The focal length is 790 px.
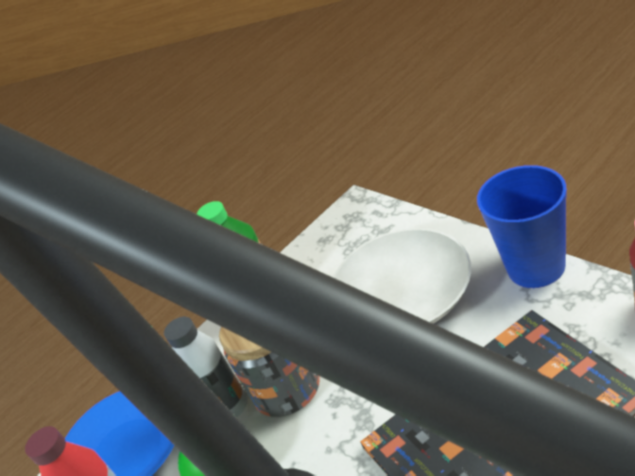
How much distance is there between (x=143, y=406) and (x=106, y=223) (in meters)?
0.184

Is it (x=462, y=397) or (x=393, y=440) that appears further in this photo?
(x=393, y=440)

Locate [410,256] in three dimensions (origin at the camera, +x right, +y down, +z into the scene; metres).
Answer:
(0.108, 0.021, 0.912)

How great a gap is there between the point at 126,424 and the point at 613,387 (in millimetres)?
508

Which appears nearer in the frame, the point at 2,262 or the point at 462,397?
the point at 462,397

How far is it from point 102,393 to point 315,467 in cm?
140.4

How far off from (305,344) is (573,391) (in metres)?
0.112

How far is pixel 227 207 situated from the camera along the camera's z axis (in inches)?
98.07

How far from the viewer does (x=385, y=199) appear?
1.028 m

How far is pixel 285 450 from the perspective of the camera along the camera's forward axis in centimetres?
77.7

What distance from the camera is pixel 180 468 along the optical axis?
735mm

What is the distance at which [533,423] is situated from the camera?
310mm

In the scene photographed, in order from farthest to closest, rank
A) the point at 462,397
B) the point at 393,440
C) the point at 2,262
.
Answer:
the point at 393,440 > the point at 2,262 > the point at 462,397

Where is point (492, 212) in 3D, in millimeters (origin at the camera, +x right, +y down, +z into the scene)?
(184, -26, 828)

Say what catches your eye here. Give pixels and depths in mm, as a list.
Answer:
- bowl (411, 271): 905 mm
- cup (529, 238): 773 mm

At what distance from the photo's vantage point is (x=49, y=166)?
38.4 cm

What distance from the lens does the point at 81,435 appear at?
86.3 centimetres

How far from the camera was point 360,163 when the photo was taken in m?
2.433
